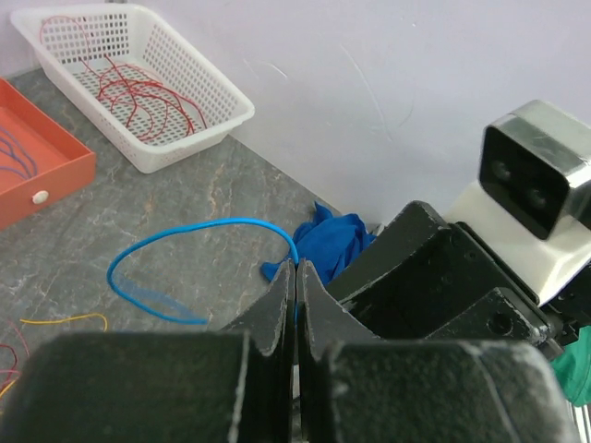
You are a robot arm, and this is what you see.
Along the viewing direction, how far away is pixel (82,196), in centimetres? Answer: Approx. 55.5cm.
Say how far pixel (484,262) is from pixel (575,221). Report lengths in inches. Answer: Approx. 1.4in.
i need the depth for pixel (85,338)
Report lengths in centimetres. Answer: Approx. 3.3cm.
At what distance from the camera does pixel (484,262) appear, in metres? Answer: Approx. 0.153m.
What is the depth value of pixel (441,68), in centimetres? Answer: Approx. 59.0cm.
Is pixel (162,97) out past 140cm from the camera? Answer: No.
